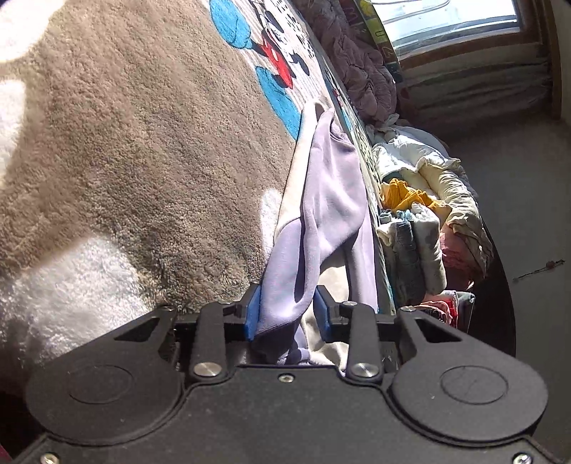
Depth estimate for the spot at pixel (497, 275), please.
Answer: Approx. 1.098 m.
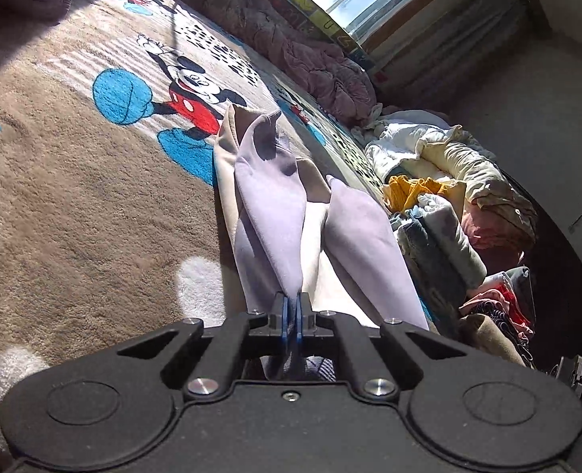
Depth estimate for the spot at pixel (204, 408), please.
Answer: Approx. 0.053 m.
